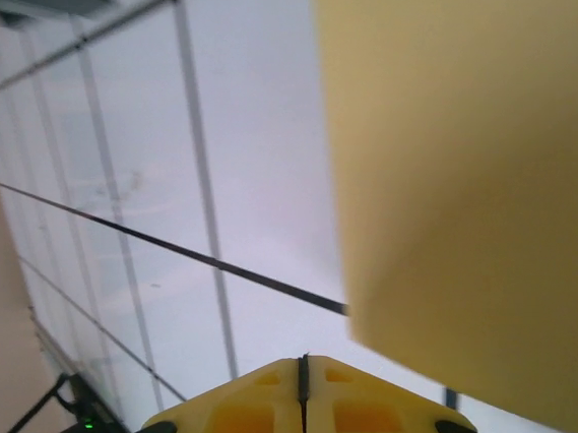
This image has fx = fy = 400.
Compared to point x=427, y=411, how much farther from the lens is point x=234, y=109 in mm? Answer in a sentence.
From the viewpoint, point x=234, y=109 is farther than point x=427, y=411 by approximately 70 mm.
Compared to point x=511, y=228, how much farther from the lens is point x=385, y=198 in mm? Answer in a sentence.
From the viewpoint, point x=385, y=198 is farther than point x=511, y=228 by approximately 20 mm.
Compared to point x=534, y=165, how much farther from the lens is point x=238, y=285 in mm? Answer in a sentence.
From the viewpoint, point x=238, y=285 is farther than point x=534, y=165 by approximately 86 mm.
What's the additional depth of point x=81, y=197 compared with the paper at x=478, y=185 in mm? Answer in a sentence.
From the viewpoint, point x=81, y=197 is farther than the paper at x=478, y=185 by approximately 197 mm.
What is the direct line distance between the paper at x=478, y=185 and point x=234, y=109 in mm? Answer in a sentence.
The Euclidean distance from the paper at x=478, y=185 to point x=234, y=109 measures 83 mm.
